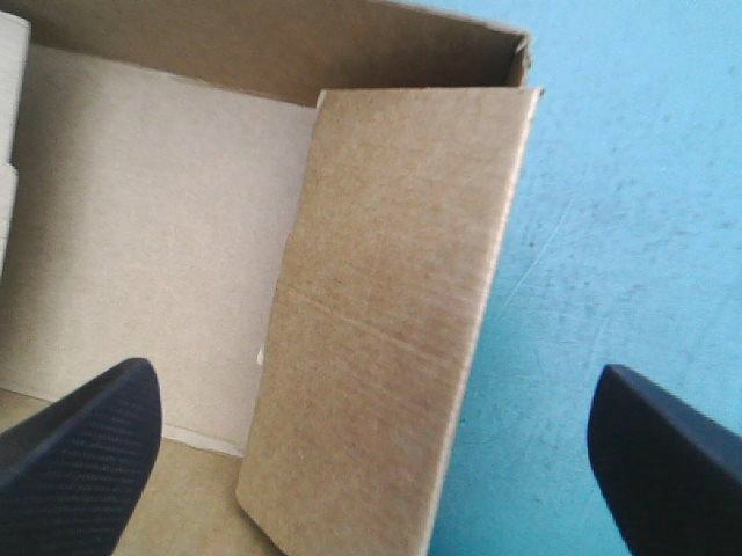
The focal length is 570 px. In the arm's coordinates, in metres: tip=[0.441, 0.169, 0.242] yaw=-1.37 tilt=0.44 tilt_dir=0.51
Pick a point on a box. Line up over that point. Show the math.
Box: pixel (267, 188)
Where the gripper would land: (399, 364)
Gap right in the image ≈ -0.075 m
Gap up in the image ≈ 0.072 m
Image right, in the arm's axes = (cos(yaw), sin(yaw)) = (cos(-1.37), sin(-1.37)) = (0.199, -0.980)
Image up, in the arm's axes = (-sin(yaw), cos(yaw)) = (0.980, 0.199)
Move = gap right × image right + gap up × image up = -0.075 × (0.199, -0.980) + 0.072 × (0.980, 0.199) = (0.056, 0.088) m
Target = tip + move = (0.441, 0.169) + (0.056, 0.088) = (0.497, 0.257) m
Length of the move = √(0.056² + 0.088²) = 0.104 m
Lined up before the move (within 0.02 m)? 0.104 ≥ 0.02, so no
